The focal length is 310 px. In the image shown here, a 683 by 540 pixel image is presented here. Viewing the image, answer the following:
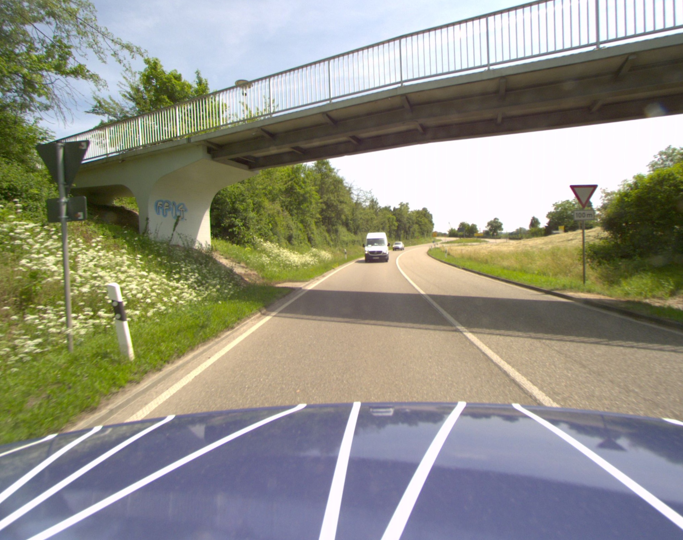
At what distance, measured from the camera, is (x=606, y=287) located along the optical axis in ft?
31.6

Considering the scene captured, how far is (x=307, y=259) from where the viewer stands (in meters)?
20.4

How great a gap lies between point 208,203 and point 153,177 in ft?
9.17

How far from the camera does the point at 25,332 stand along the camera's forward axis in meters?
5.01

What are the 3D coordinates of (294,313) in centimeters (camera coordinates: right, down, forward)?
(-114, 105, 782)

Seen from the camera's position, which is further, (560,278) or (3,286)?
(560,278)

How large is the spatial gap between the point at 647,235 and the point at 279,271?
15.1 metres

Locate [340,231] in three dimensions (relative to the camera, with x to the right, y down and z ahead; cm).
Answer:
(-9, -556, 4382)

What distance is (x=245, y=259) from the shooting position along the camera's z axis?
13889 mm

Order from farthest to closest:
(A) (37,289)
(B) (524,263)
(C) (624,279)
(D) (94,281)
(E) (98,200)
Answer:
1. (E) (98,200)
2. (B) (524,263)
3. (C) (624,279)
4. (D) (94,281)
5. (A) (37,289)

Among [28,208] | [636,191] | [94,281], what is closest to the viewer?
[94,281]

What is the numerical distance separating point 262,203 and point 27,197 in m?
12.7

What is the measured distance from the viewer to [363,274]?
17.2m

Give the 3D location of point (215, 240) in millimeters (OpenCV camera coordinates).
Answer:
(-6931, -1689, 17402)

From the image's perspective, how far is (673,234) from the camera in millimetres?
10012

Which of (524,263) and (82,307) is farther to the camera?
(524,263)

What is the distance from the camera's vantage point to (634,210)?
1088 cm

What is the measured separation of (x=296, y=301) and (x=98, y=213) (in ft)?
37.4

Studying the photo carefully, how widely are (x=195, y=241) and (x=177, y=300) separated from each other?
667cm

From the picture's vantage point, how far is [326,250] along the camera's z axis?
32632mm

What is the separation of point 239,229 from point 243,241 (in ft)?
2.38

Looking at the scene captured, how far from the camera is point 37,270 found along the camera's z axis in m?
5.45
